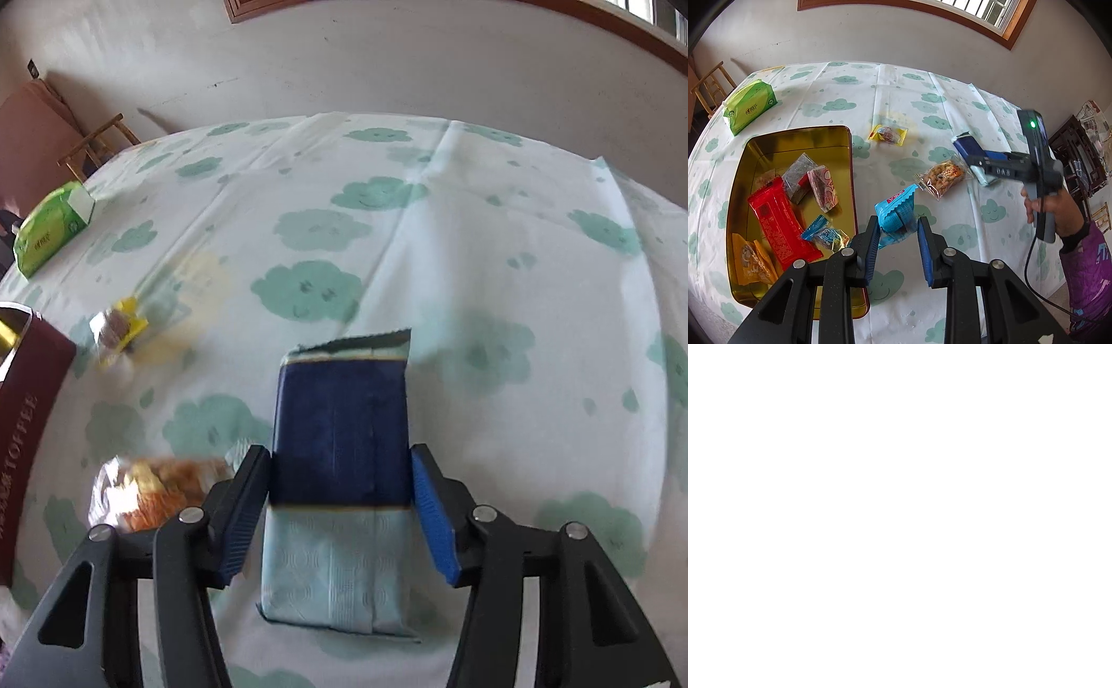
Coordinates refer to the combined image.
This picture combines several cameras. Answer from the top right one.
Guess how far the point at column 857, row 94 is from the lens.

0.324 m

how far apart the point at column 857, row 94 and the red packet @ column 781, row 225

0.303 m

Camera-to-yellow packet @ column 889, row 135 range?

0.257 m

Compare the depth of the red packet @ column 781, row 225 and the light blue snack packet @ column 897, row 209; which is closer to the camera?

the light blue snack packet

